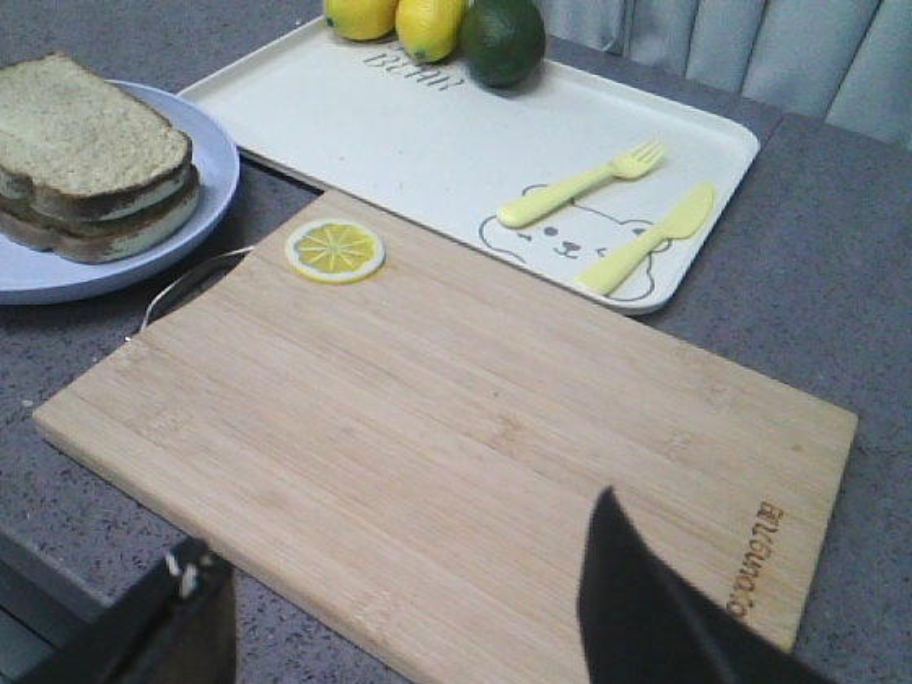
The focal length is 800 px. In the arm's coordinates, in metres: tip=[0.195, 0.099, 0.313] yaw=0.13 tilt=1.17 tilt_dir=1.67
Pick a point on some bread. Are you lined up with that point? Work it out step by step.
Bread: pixel (48, 122)
Going straight down, the gripper lands: below the picture
Gap right in the picture ~ -0.191 m
Gap up in the picture ~ 0.374 m
Picture right, in the arm's axes = (cos(yaw), sin(yaw)) = (cos(0.13), sin(0.13)) = (0.992, 0.130)
Picture up, in the arm's axes = (-sin(yaw), cos(yaw)) = (-0.130, 0.992)
Move = gap right * picture right + gap up * picture up = -0.191 * (0.992, 0.130) + 0.374 * (-0.130, 0.992) = (-0.238, 0.346) m
Goal = tip + move = (0.195, 0.099) + (-0.238, 0.346) = (-0.043, 0.445) m
Distance to move = sqrt((-0.238)**2 + 0.346**2) = 0.420 m
Lined up (within 0.02 m)? 0.420 >= 0.02, so no
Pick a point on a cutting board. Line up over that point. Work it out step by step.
Cutting board: pixel (438, 424)
Going straight down, the gripper lands: below the picture
Gap right in the picture ~ 0.031 m
Gap up in the picture ~ 0.198 m
Picture right, in the arm's axes = (cos(yaw), sin(yaw)) = (cos(0.13), sin(0.13)) = (0.992, 0.130)
Picture up, in the arm's axes = (-sin(yaw), cos(yaw)) = (-0.130, 0.992)
Move = gap right * picture right + gap up * picture up = 0.031 * (0.992, 0.130) + 0.198 * (-0.130, 0.992) = (0.005, 0.200) m
Goal = tip + move = (0.195, 0.099) + (0.005, 0.200) = (0.200, 0.299) m
Distance to move = sqrt(0.005**2 + 0.200**2) = 0.200 m
Lined up before the move (within 0.02 m)? 0.200 >= 0.02, so no
